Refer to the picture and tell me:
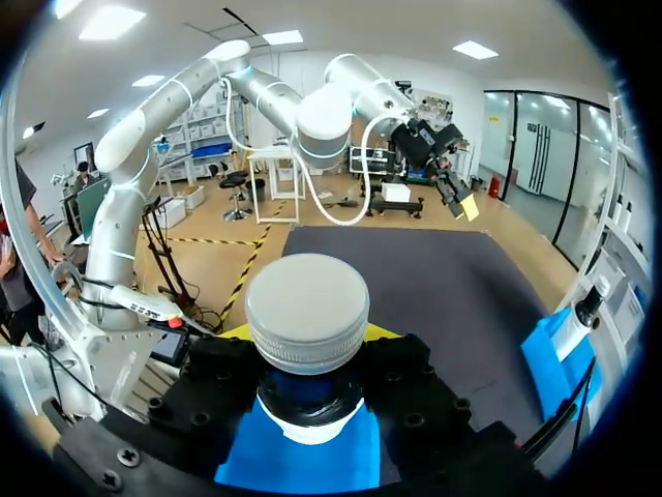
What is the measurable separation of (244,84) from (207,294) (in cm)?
139.1

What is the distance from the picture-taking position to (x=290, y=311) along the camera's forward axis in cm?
7.0

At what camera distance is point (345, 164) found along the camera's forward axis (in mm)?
3753

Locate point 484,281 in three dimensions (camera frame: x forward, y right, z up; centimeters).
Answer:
(41.8, 40.7, -9.5)

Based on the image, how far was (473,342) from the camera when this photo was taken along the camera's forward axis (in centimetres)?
29.0

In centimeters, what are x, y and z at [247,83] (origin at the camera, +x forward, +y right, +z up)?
(42.5, -17.9, 40.3)

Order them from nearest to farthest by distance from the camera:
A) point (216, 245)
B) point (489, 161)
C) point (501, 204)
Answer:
point (216, 245)
point (501, 204)
point (489, 161)

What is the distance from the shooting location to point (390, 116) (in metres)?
0.30

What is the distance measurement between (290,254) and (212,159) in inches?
163.52

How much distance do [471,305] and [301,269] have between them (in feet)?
1.46

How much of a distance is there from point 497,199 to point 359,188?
281.4 cm

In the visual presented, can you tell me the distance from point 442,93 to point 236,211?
4.29 meters

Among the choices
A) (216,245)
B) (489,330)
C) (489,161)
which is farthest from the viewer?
(489,161)

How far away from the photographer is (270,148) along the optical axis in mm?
2222

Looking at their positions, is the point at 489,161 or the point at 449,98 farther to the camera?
the point at 489,161

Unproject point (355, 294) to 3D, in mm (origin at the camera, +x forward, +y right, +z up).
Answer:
(76, 13, -19)

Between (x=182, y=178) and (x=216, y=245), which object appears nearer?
(x=216, y=245)

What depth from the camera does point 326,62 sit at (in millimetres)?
3011

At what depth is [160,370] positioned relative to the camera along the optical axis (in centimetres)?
59.3

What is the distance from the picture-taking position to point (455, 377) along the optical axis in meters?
0.24

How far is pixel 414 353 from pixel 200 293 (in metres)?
1.64

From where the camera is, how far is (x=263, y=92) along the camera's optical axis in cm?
41.0
